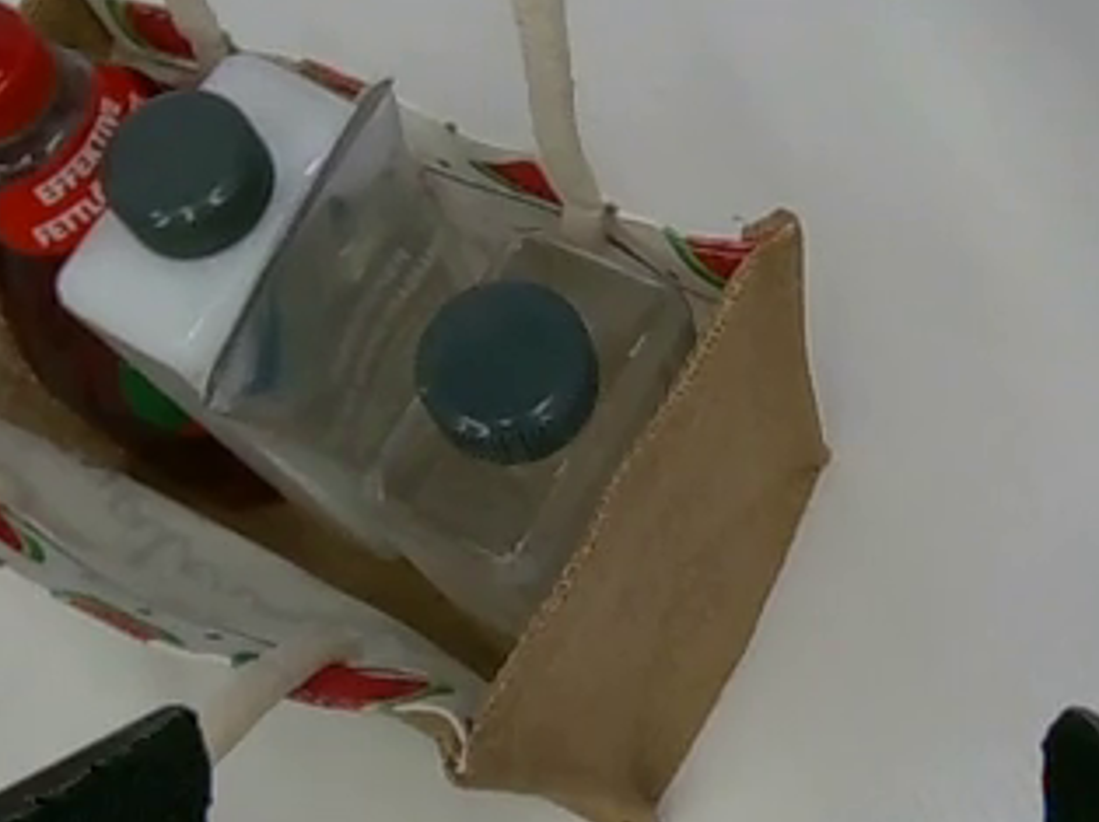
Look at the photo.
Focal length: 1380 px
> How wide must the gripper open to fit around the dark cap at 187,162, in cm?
Probably around 3.6 cm.
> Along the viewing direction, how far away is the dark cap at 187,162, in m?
About 0.293 m from the camera.
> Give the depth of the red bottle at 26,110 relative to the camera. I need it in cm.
It's about 29.7 cm away.
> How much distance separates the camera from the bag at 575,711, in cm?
30.7 cm or so.
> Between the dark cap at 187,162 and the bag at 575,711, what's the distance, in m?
The distance is about 0.146 m.
